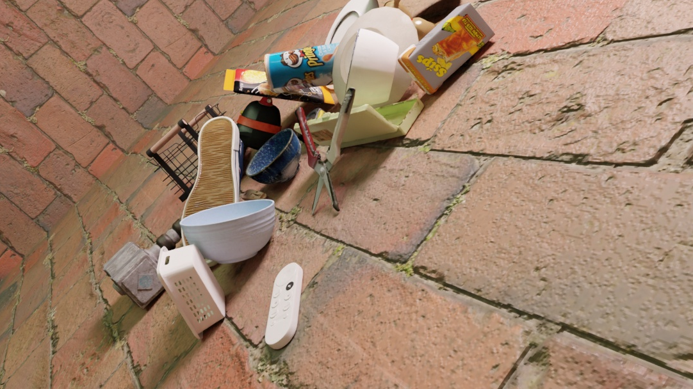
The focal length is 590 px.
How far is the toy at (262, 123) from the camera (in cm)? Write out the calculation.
Edges: (240, 139), (277, 107)
True size ≈ 10.2 cm
Apparent size = √((277 - 240)² + (139 - 107)²) = 49 px
Depth = focal length × true size / apparent size = 590 × 10.2 / 49 = 122.8 cm
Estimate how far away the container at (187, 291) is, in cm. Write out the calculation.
Edges: (163, 248), (210, 326)
True size ≈ 13.2 cm
Apparent size = √((210 - 163)² + (326 - 248)²) = 91 px
Depth = focal length × true size / apparent size = 590 × 13.2 / 91 = 85.6 cm
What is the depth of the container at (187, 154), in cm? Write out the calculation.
Edges: (156, 170), (221, 110)
True size ≈ 19.9 cm
Apparent size = √((221 - 156)² + (170 - 110)²) = 88 px
Depth = focal length × true size / apparent size = 590 × 19.9 / 88 = 133.4 cm
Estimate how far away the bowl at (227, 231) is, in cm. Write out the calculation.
Edges: (182, 233), (275, 215)
True size ≈ 14.6 cm
Apparent size = √((275 - 182)² + (233 - 215)²) = 95 px
Depth = focal length × true size / apparent size = 590 × 14.6 / 95 = 90.7 cm
